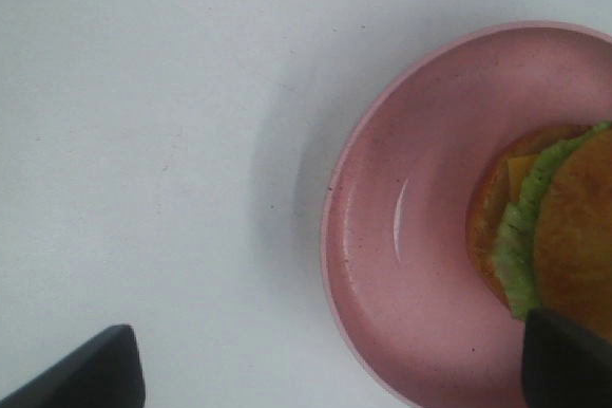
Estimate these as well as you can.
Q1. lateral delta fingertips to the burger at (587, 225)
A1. Right 103 mm.

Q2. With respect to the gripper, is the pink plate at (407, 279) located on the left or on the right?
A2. Right.

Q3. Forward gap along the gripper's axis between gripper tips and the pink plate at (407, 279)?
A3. 134 mm.

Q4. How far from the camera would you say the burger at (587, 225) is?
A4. 205 mm.

